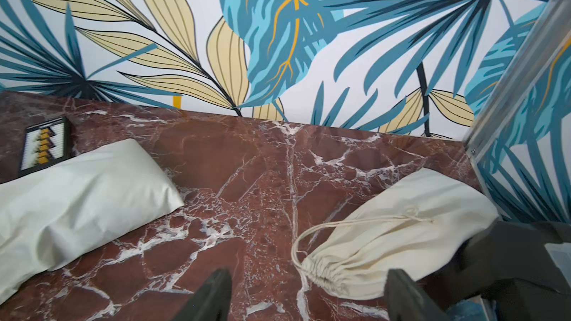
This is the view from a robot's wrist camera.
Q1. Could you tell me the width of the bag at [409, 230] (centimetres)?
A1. The physical width of the bag at [409, 230] comes out to 10.6cm.

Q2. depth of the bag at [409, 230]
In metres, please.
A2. Relative to the camera, the bag at [409, 230] sits at a depth of 0.274m.

